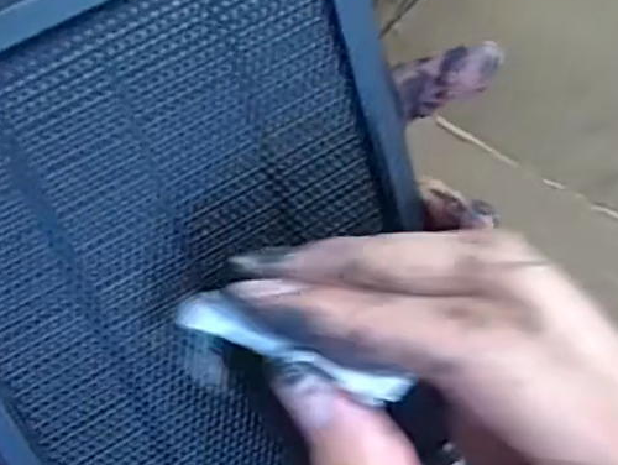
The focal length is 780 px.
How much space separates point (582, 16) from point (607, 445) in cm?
18.1

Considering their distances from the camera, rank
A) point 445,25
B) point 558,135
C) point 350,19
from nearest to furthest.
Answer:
point 350,19
point 445,25
point 558,135

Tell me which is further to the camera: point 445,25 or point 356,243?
point 445,25

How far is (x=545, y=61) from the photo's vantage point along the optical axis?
29.6 centimetres

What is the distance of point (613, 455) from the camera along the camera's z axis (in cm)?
13.9

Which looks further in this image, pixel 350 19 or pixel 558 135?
pixel 558 135

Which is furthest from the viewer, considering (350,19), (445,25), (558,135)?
(558,135)

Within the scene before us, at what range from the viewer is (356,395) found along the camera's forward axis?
0.481 ft

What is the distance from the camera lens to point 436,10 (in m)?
0.28

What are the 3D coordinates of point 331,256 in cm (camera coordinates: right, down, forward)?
(0.4, 0.5, 15.8)

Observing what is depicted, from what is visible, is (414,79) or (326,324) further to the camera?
(414,79)

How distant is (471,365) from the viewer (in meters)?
0.14

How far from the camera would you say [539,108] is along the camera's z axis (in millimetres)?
312

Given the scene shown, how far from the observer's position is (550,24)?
0.28 m

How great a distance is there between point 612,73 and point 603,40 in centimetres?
1.5

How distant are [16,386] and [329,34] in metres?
0.10

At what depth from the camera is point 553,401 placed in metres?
0.14

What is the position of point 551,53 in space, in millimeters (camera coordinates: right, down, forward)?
(82, -61, 293)

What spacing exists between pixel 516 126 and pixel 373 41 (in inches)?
6.12

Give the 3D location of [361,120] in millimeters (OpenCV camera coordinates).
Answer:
(11, -25, 183)

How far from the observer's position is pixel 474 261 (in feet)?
0.51

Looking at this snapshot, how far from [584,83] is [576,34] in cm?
2.2

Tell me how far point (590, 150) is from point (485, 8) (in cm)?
8.2
